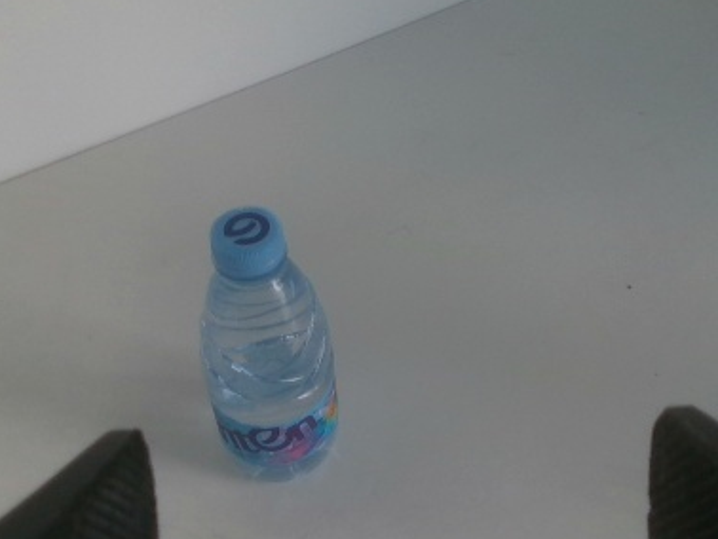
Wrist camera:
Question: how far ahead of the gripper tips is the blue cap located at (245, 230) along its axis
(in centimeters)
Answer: 25 centimeters

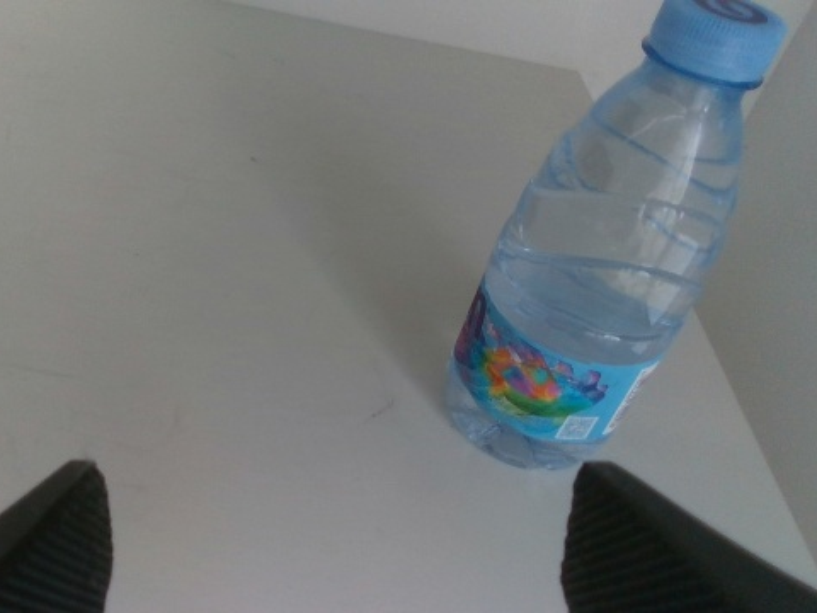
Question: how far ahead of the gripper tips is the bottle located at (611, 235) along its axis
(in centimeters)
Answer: 12 centimeters

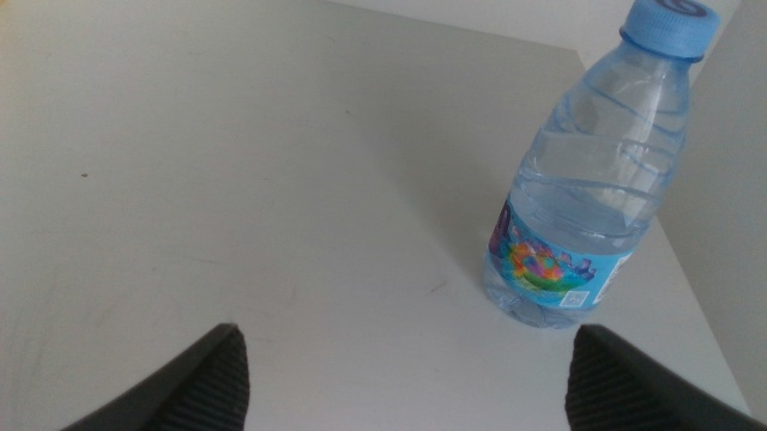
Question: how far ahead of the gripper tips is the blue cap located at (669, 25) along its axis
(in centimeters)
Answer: 11 centimeters

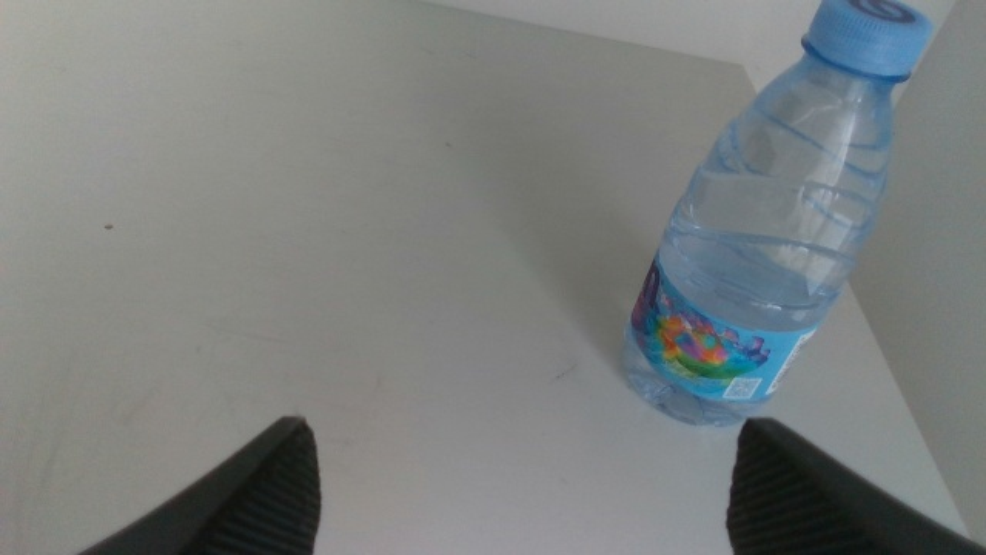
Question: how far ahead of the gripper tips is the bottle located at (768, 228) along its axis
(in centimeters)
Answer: 12 centimeters

